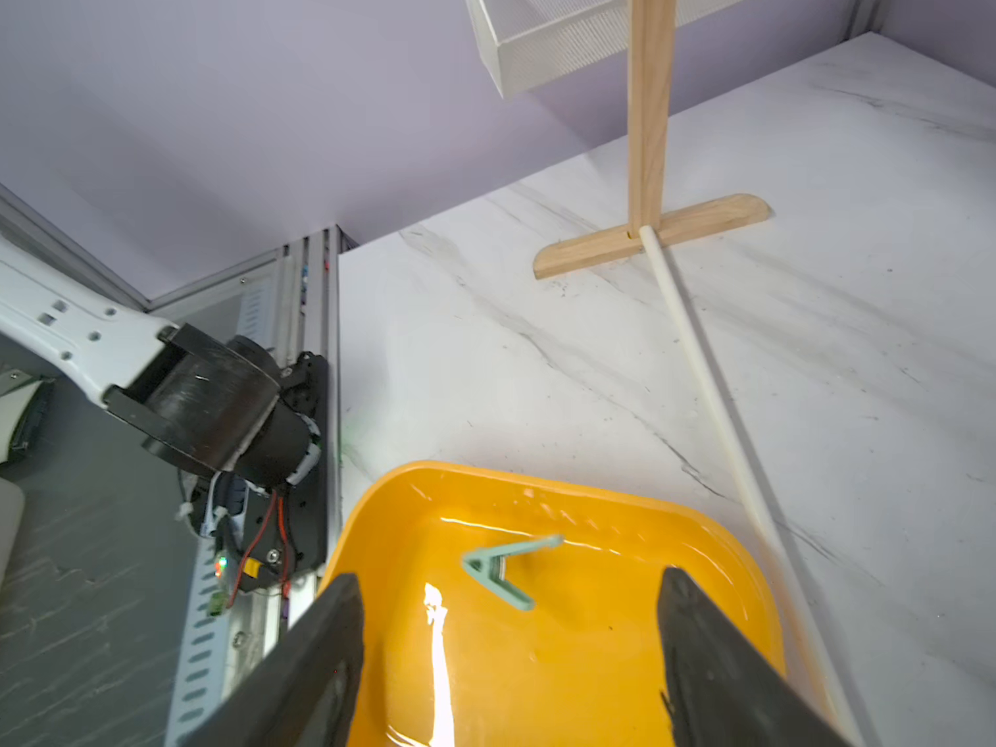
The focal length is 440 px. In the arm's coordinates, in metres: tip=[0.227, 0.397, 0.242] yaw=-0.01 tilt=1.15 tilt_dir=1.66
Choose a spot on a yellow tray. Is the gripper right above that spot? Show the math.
Yellow tray: pixel (480, 671)
Where the gripper would land: (587, 679)
Gap right in the picture ≈ -0.066 m
Gap up in the picture ≈ 0.004 m
Picture right, in the arm's axes = (cos(yaw), sin(yaw)) = (cos(-0.01), sin(-0.01)) = (1.000, -0.010)
Picture up, in the arm's axes = (-sin(yaw), cos(yaw)) = (0.010, 1.000)
Move = gap right × picture right + gap up × picture up = -0.066 × (1.000, -0.010) + 0.004 × (0.010, 1.000) = (-0.066, 0.005) m
Target = tip + move = (0.227, 0.397) + (-0.066, 0.005) = (0.161, 0.402) m
Length of the move = √((-0.066)² + 0.005²) = 0.066 m
Lined up (within 0.02 m)? 0.066 ≥ 0.02, so no
